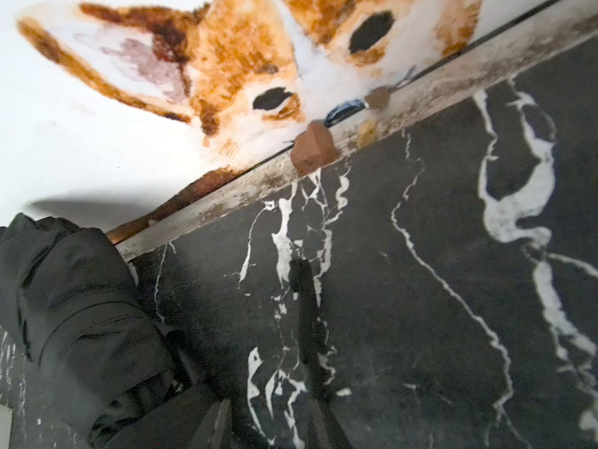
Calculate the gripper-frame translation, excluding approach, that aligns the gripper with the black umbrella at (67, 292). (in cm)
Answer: 10.3 centimeters left, 0.4 centimeters up
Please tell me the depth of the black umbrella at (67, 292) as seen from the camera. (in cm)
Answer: 14.8 centimeters
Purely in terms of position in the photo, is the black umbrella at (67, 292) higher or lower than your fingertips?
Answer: higher
